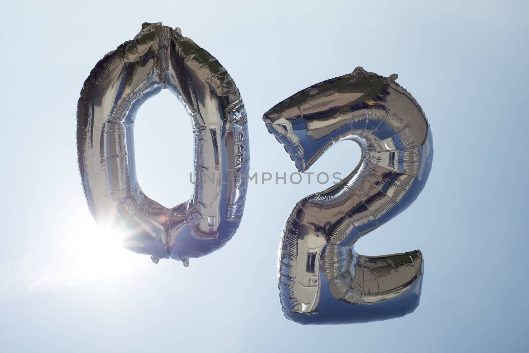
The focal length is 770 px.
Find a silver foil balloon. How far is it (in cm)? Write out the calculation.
Location: (352, 200)
Edge pixels: (342, 323), (361, 69)
Size in pixels = √((361 - 342)² + (323 - 69)²) = 255 px
True size ≈ 84.0 cm
Distance from the camera = focal length · true size / size in pixels = 770 · 84.0 / 255 = 253.6 cm
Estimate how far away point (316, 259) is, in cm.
259.3
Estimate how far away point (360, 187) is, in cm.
254.7
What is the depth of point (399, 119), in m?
2.436
